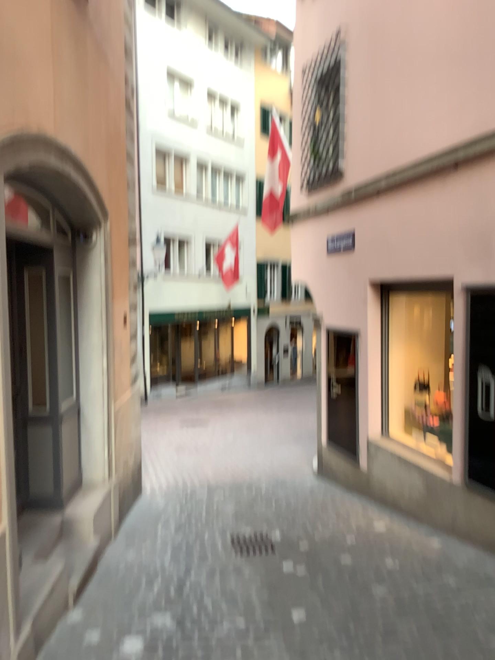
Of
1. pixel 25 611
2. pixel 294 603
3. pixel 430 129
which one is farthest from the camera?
pixel 430 129

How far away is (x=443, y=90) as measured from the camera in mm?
4500

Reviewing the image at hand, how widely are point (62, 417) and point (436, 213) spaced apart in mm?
3543

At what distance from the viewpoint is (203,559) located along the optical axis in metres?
4.53

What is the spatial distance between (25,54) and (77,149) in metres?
1.15

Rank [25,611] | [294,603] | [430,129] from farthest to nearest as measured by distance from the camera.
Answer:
[430,129]
[294,603]
[25,611]

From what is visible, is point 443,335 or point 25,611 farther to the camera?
point 443,335

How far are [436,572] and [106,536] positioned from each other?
8.74ft

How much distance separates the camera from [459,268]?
455cm

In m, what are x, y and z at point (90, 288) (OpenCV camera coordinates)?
(-1.43, -0.36, 4.95)

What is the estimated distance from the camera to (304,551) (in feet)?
15.4

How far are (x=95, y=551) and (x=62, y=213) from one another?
269 centimetres

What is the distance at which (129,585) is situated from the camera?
399cm

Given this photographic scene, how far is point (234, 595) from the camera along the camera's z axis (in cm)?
384

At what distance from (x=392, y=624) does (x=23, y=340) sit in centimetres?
330

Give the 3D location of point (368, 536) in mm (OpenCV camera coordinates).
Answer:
(1091, 1890, 4977)

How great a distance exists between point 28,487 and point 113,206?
2.49 metres

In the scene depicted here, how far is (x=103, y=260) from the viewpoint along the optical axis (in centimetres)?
490

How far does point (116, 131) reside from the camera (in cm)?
495

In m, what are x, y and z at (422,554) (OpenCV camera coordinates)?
(1.43, 1.86, 4.50)

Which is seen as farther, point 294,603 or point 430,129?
point 430,129

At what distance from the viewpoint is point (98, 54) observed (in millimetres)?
4453
